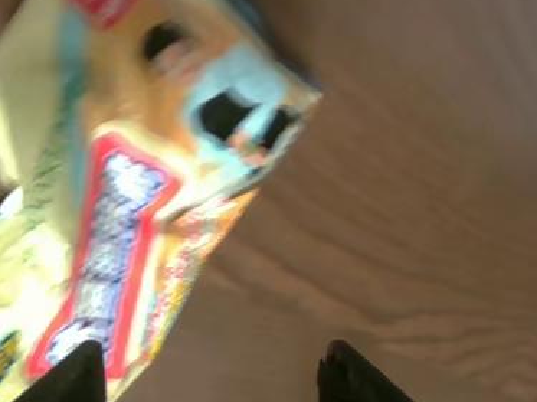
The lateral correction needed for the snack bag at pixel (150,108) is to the left.
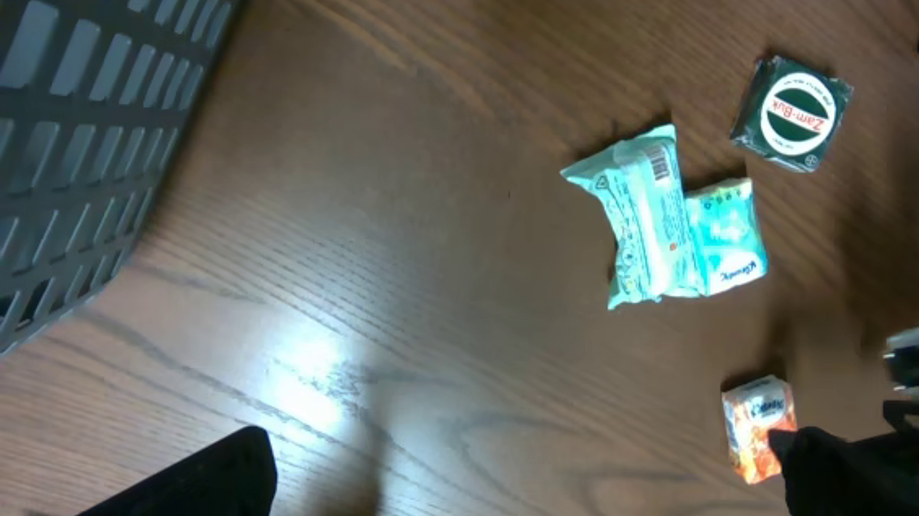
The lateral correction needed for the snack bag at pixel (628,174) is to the right.
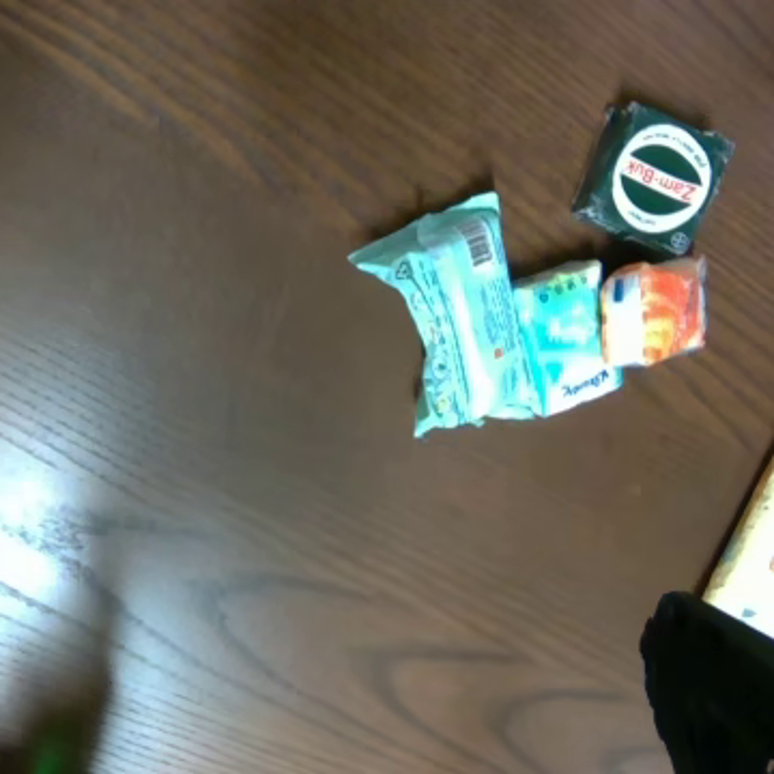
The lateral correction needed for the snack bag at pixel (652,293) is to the right.
